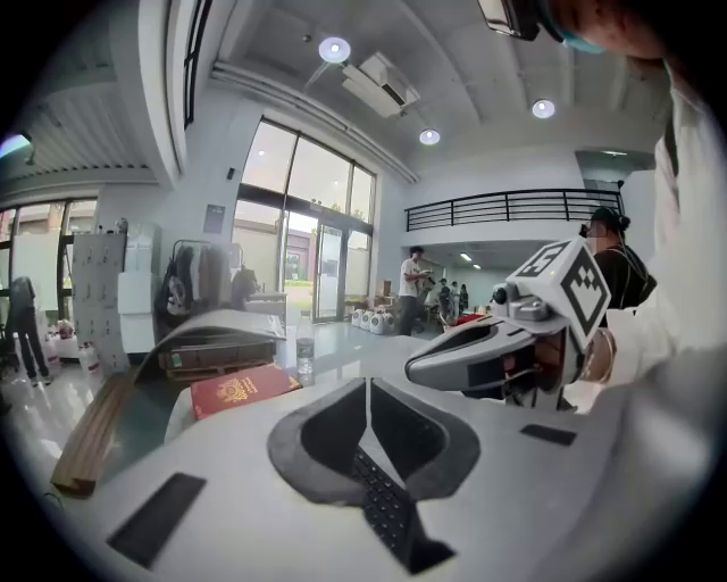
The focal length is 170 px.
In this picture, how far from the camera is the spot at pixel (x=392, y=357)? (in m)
0.782 m from the camera.
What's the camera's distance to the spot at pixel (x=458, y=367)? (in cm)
12.0 cm from the camera.
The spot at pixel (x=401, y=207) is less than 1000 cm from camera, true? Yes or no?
Yes
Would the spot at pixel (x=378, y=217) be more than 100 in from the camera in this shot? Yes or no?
Yes
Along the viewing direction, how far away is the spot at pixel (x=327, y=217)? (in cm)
Depth: 379.2 cm.
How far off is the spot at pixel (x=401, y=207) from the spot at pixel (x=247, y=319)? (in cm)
That's roughly 536.3 cm.
